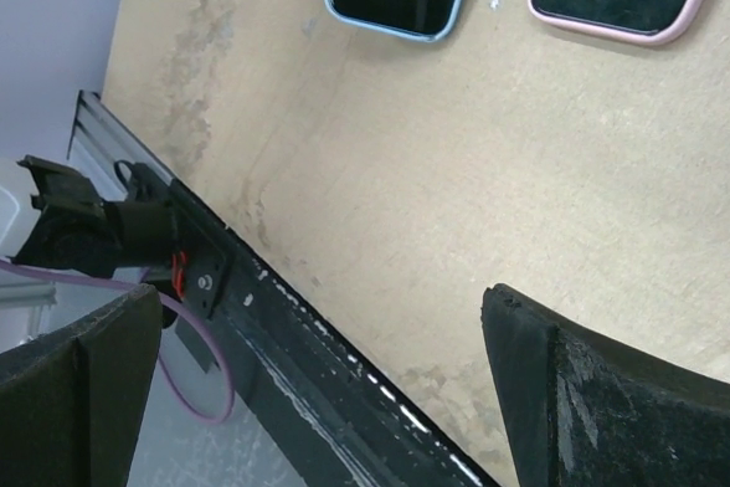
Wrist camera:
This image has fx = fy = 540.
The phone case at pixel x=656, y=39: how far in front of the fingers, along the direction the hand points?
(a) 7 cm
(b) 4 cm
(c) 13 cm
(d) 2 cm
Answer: c
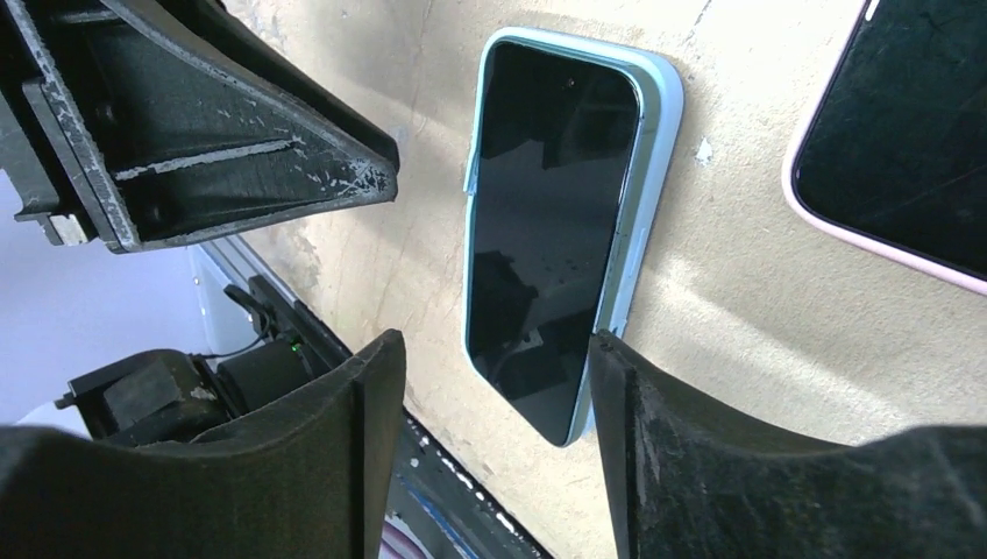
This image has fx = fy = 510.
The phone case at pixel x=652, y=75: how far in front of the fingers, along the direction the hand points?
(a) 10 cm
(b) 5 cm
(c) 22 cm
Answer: b
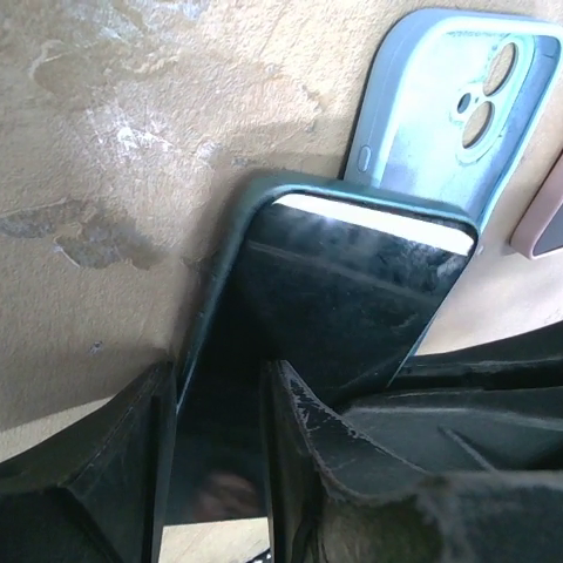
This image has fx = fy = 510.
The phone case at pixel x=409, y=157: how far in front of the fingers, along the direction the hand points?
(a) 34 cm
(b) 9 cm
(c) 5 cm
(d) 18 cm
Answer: c
